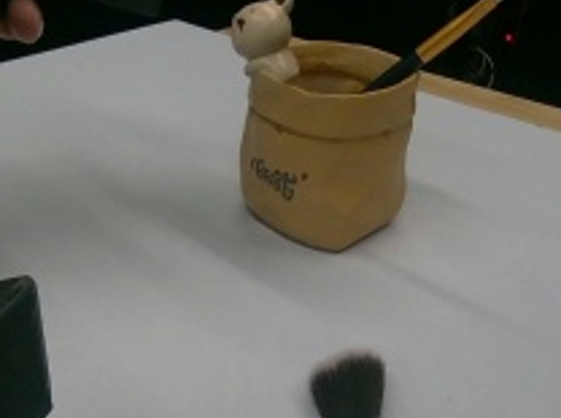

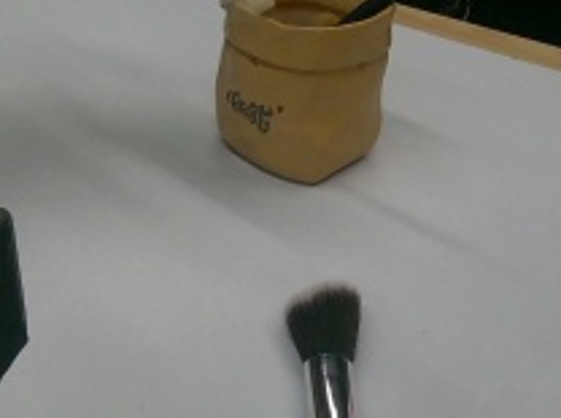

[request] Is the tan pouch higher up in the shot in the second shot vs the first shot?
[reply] yes
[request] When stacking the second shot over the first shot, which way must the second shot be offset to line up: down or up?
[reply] down
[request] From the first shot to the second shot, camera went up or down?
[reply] down
